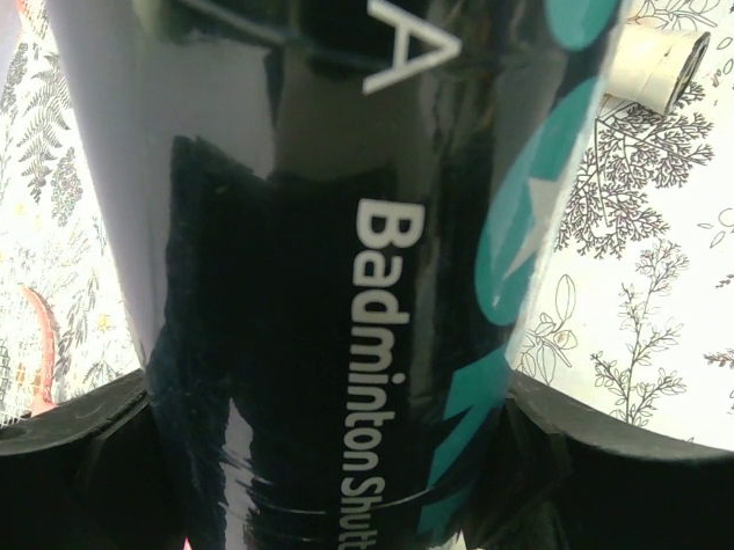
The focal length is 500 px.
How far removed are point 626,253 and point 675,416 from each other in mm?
68

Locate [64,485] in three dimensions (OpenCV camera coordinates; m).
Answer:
(-0.041, 0.029, 0.065)

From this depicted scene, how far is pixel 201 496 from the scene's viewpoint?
0.271 feet

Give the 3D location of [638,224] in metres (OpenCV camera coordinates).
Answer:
(0.115, -0.022, 0.216)

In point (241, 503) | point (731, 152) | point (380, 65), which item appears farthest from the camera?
point (731, 152)

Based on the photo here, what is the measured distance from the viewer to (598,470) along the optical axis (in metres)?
0.07

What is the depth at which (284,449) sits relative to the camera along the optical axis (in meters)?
0.07

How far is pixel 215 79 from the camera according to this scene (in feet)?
0.15

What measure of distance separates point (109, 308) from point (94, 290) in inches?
1.11

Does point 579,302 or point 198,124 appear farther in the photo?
point 579,302

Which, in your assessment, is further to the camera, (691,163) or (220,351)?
(691,163)

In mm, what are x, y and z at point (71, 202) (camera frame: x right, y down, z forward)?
(-268, -66, 436)

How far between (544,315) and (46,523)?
20.9 cm

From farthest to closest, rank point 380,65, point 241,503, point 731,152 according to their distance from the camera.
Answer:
1. point 731,152
2. point 241,503
3. point 380,65

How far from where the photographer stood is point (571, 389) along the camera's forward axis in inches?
8.74

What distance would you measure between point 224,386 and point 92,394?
45mm

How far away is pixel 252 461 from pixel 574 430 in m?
0.05

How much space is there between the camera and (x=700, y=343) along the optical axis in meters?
0.20

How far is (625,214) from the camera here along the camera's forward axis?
0.720 ft

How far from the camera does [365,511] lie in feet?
0.25

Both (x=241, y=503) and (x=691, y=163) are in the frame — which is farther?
(x=691, y=163)

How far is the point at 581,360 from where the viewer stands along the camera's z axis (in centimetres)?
22.1

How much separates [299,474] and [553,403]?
0.162 feet
